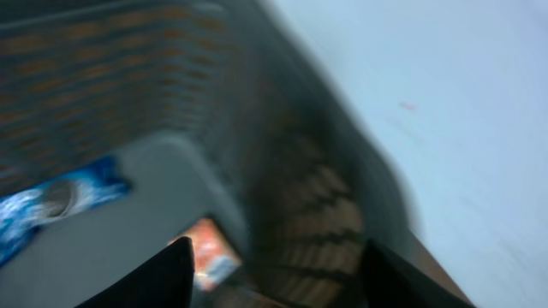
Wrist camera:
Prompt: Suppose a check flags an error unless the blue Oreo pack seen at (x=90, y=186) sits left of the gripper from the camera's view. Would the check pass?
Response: yes

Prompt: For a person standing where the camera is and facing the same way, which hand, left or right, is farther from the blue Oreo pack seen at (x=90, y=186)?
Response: right

